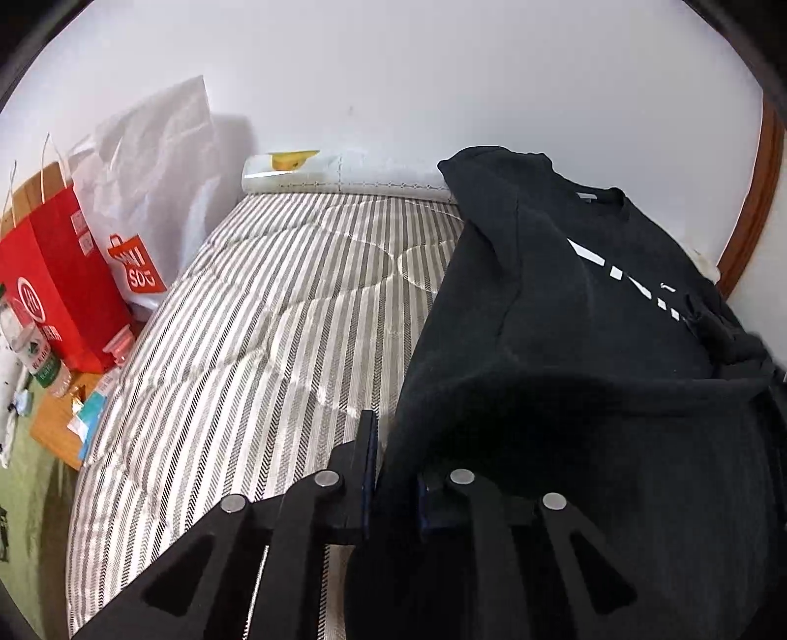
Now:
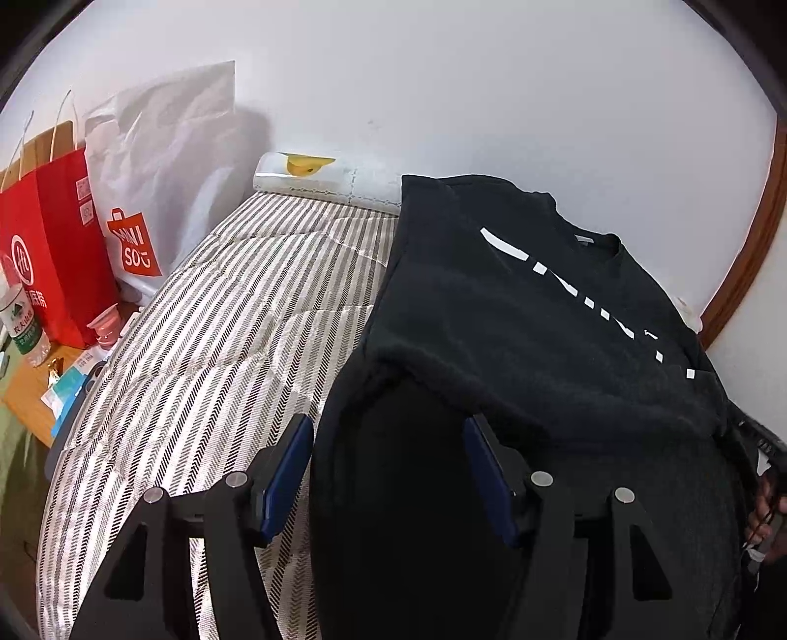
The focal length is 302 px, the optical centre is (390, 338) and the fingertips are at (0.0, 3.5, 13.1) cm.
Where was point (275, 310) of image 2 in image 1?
[270, 306]
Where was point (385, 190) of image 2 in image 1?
[375, 173]
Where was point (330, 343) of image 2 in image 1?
[326, 330]
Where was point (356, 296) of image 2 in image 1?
[351, 280]
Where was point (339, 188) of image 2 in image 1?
[327, 178]
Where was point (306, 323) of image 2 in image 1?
[301, 314]
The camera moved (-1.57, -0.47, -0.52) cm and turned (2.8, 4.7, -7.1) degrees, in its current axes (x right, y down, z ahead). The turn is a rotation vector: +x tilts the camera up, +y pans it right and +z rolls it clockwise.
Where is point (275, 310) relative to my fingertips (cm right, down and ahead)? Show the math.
Match in image 1: (270, 306)
Lens distortion: small
Without the rotation = (270, 306) rotated by (-2.8, -4.7, 7.1) degrees = (245, 303)
Shift in x = 245 - 275 = -30 px
Pixels from centre = 245 - 390 = -145 px
Depth = (focal length * move right - pixels from centre * move ahead) / shift = (302 * (-1.57) - (-145) * (-0.52)) / (-30) = (-474.14 - 75.4) / (-30) = -549.54 / (-30) = 18.3 cm
Right of the camera: about -7.4 cm
Down from the camera: about -1.8 cm
From the fingertips = (right, down, depth) - fingertips = (-7.4, -1.8, 18.3) - (0.0, 3.5, 13.1) = (-7.4, -5.3, 5.2) cm
Between the fingers? no
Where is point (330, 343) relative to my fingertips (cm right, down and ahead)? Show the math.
Match in image 1: (326, 330)
Lens distortion: small
Without the rotation = (326, 330) rotated by (-2.8, -4.7, 7.1) degrees = (300, 335)
Shift in x = 300 - 330 = -30 px
Pixels from centre = 300 - 390 = -90 px
Depth = (focal length * move right - pixels from centre * move ahead) / shift = (302 * (-1.57) - (-90) * (-0.52)) / (-30) = (-474.14 - 46.8) / (-30) = -520.94 / (-30) = 17.4 cm
Right of the camera = (x - centre x) * depth / focal length = (330 - 390) * 17.4 / 302 = -3.5 cm
Down from the camera = (y - centre y) * depth / focal length = (343 - 338) * 17.4 / 302 = 0.3 cm
From the fingertips = (right, down, depth) - fingertips = (-3.5, 0.3, 17.4) - (0.0, 3.5, 13.1) = (-3.5, -3.2, 4.3) cm
Between the fingers? no
